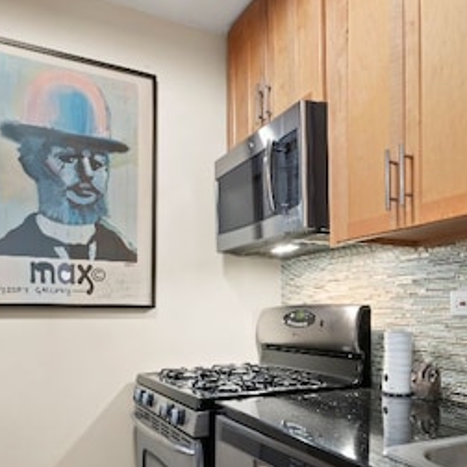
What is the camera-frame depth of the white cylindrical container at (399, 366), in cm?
168.7
